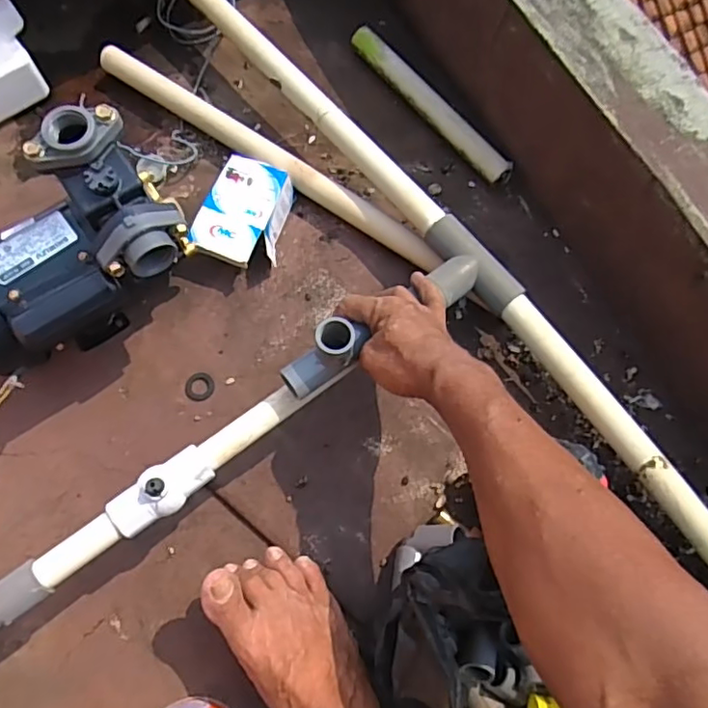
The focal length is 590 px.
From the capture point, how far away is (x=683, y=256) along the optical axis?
0.535 meters

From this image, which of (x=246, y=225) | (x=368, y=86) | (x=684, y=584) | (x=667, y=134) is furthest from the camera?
(x=368, y=86)

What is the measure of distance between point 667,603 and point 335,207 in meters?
0.526

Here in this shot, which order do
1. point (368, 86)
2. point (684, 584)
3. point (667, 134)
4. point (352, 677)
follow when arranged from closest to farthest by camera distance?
1. point (684, 584)
2. point (352, 677)
3. point (667, 134)
4. point (368, 86)

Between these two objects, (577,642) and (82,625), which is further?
(82,625)

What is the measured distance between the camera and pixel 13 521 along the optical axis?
0.597m

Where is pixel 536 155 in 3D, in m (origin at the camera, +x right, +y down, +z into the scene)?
(0.209, -0.227, 0.674)

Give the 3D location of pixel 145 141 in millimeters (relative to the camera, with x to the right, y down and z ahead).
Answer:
(-264, -269, 743)

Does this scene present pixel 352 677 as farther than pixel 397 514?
No

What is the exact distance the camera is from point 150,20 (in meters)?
0.795

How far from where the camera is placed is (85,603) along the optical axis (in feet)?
1.896

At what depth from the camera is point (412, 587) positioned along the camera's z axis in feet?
1.507

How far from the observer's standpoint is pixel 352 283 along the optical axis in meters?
0.685

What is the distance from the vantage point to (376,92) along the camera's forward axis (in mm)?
764

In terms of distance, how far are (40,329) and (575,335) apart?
0.555 metres

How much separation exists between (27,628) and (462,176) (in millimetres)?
682

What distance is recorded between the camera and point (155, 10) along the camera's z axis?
2.614 feet

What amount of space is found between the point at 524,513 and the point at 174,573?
38.3 centimetres

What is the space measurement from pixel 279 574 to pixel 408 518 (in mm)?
151

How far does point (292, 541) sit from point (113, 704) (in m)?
0.218

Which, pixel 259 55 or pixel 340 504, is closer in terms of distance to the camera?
pixel 340 504

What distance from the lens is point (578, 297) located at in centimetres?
68.3

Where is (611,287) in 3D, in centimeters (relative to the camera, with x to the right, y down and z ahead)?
(29.0, -7.5, 66.4)
